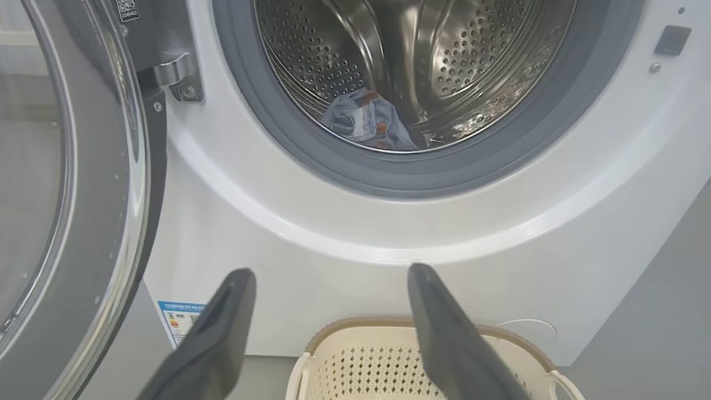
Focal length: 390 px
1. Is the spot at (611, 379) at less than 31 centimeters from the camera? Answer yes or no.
No
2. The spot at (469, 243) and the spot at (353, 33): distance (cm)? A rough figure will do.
Around 37 centimeters, point to point.
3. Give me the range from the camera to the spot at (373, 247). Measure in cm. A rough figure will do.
It's roughly 43 centimeters from the lens.
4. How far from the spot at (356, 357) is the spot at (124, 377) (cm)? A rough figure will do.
It's about 32 centimeters.
